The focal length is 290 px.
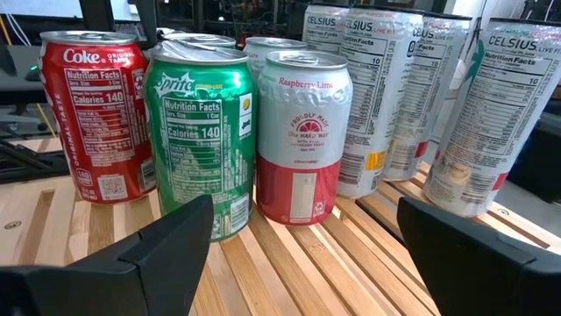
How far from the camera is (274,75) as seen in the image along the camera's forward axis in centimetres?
17.1

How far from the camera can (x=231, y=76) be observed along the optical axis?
15.1cm

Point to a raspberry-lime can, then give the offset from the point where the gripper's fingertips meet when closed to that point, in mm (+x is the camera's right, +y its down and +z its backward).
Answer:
(301,132), offset (0, -35, -70)

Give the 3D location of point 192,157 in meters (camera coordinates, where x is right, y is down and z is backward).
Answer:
(-0.053, 0.000, -0.159)

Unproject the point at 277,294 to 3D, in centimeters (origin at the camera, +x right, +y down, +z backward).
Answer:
(-0.5, 8.2, -17.1)

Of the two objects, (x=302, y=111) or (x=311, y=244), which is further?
(x=311, y=244)

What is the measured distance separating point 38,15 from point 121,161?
3.015m

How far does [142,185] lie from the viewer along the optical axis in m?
0.227

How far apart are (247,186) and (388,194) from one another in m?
0.147

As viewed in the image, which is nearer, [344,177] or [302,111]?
[302,111]

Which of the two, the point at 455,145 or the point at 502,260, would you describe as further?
the point at 455,145

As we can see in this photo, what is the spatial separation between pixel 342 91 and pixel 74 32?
176mm

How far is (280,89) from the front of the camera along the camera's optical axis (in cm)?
17.0

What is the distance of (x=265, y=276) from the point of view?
0.181 metres

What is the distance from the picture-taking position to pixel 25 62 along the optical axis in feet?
3.152

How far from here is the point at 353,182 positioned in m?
0.250

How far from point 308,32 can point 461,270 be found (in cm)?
23.5

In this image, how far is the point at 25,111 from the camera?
93.12 inches

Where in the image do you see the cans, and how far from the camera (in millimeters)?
(301, 219), 213 millimeters
